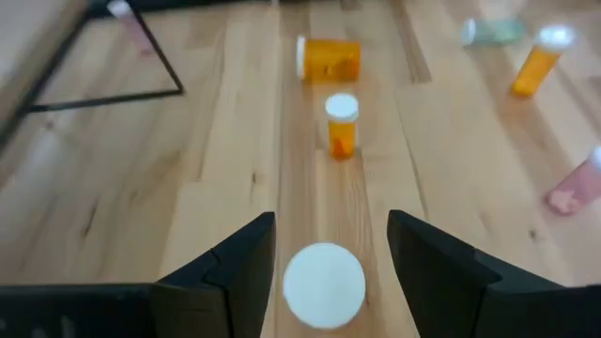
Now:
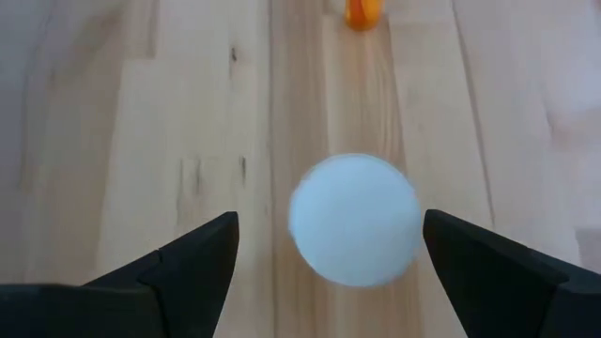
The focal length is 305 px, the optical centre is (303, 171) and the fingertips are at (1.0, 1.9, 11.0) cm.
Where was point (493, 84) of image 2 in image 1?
[439, 196]
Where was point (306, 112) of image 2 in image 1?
[302, 216]
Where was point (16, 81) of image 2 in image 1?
[109, 201]
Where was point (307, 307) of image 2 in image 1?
out of view
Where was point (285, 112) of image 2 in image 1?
[287, 217]
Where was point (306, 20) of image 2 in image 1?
[304, 153]
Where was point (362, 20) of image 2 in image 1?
[342, 152]
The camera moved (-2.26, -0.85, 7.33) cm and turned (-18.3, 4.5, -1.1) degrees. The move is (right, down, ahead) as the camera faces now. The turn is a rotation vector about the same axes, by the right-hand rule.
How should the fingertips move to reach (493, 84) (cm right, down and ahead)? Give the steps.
Same point in image 1: (439, 196)
Lens distortion: small
Without the rotation = (439, 196) rotated by (18.3, -4.5, 1.1) degrees = (414, 100)
Disparity in x = 414 - 493 = -79 px
Pixels from centre = 414 - 303 = 111 px
Depth = (focal length * move right - pixels from centre * move ahead) / disparity = (305 * (-2.26) - 111 * 7.33) / (-79) = (-689.3 - 813.63) / (-79) = -1502.93 / (-79) = 19.0 cm
Right of the camera: about 12.0 cm
Down from the camera: about -5.5 cm
From the fingertips = (right, down, depth) - fingertips = (12.0, -5.5, 19.0) - (1.0, 1.9, 11.0) = (11.0, -7.4, 8.0) cm
Would closing now pinch that exact spot? no
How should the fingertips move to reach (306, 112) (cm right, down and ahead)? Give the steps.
Same point in image 1: (302, 216)
Lens distortion: small
Without the rotation = (302, 216) rotated by (18.3, -4.5, 1.1) degrees = (278, 117)
Disparity in x = 278 - 306 = -28 px
Pixels from centre = 278 - 303 = -25 px
Depth = (focal length * move right - pixels from centre * move ahead) / disparity = (305 * (-2.26) - (-25) * 7.33) / (-28) = (-689.3 - (-183.25)) / (-28) = -506.05 / (-28) = 18.1 cm
Right of the camera = (x - centre x) * depth / focal length = (306 - 303) * 18.1 / 305 = 0.2 cm
Down from the camera = (y - centre y) * depth / focal length = (112 - 171) * 18.1 / 305 = -3.5 cm
From the fingertips = (right, down, depth) - fingertips = (0.2, -3.5, 18.1) - (1.0, 1.9, 11.0) = (-0.8, -5.4, 7.1) cm
Would closing now pinch that exact spot? no
